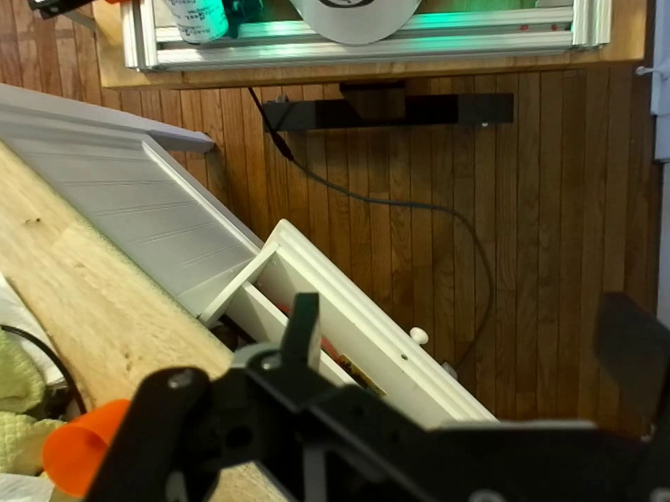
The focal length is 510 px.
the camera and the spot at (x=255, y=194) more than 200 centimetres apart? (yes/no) No
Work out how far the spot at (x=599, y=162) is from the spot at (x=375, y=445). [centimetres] 145.6 centimetres
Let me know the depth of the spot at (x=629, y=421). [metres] 1.415 metres
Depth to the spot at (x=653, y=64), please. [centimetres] 127.7 centimetres
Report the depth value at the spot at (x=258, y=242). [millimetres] 1066 millimetres
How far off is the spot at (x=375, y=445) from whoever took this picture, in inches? 3.2 inches
